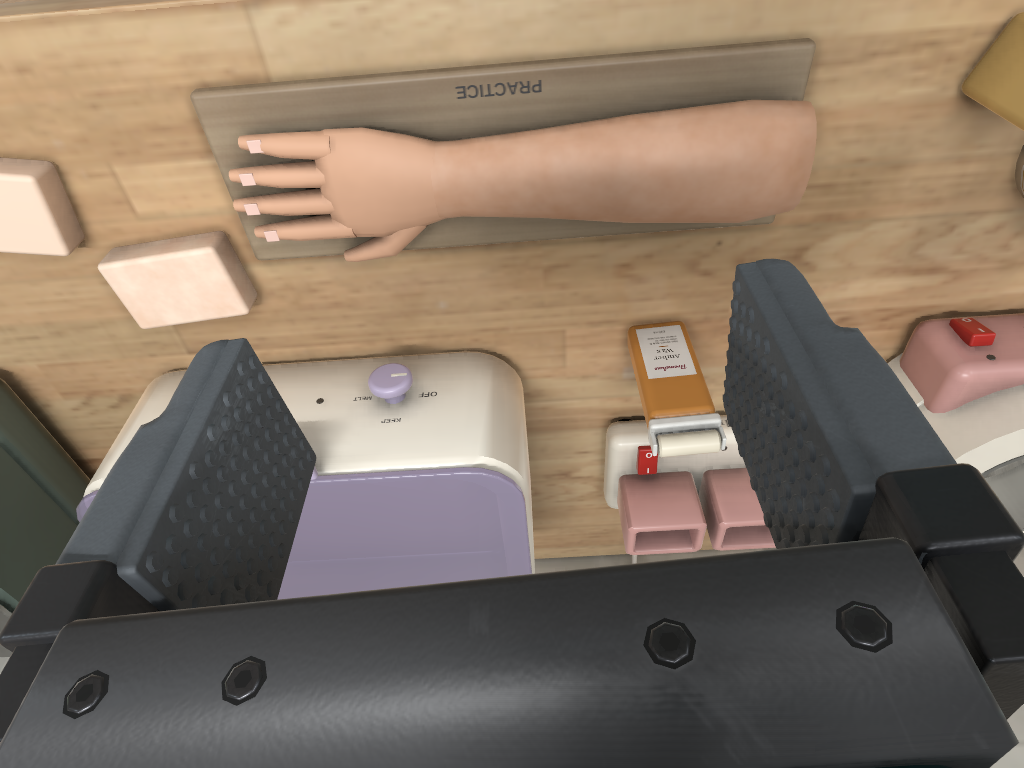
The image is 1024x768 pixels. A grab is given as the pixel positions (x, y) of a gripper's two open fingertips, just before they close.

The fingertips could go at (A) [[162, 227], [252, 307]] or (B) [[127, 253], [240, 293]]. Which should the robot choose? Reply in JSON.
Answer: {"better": "A", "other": "too_narrow"}

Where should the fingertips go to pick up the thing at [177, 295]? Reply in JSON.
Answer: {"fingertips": [[204, 225], [257, 303]]}

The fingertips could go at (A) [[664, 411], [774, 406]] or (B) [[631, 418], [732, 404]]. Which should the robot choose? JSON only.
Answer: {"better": "B", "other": "finger_hits_object"}

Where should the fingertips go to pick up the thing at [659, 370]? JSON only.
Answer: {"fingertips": [[632, 434], [729, 395]]}

